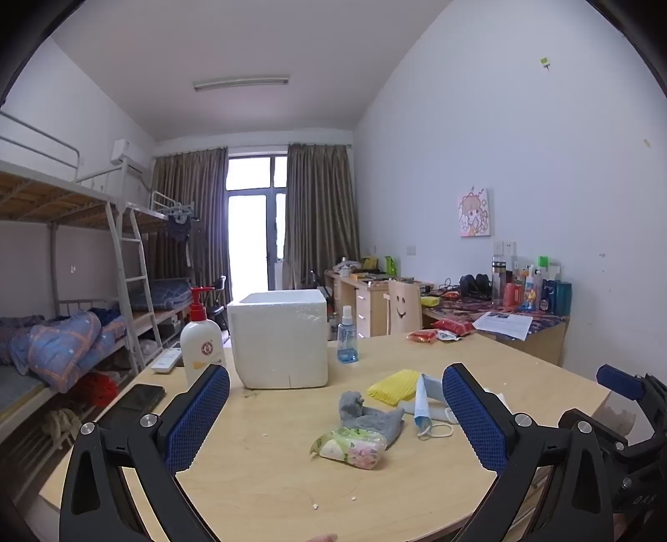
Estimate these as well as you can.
After mirroring the image top-to-bottom, is the lotion pump bottle near (x=202, y=342) on the right or left side?
(A) right
(B) left
B
In a depth image where larger numbers mean farther from the camera, which would have the smaller value, the remote or the grey sock near (x=369, y=415)?
(A) the grey sock
(B) the remote
A
If the floral tissue pack's image x-coordinate (increasing rightward) were mistakenly reported using the lotion pump bottle near (x=202, y=342)'s, would the value be too large or too small?
(A) too small
(B) too large
A
If this picture were projected onto a translucent screen, which side would the phone be on for someone watching from behind it: right or left?
(A) right
(B) left
A
When pixel columns are numbered from the right, which object has the smaller column index, the remote or the grey sock near (x=369, y=415)?
(A) the grey sock
(B) the remote
A
If the remote's image x-coordinate (increasing rightward) were mistakenly reported using the grey sock near (x=369, y=415)'s, would the value be too large or too small?
(A) too large
(B) too small
A
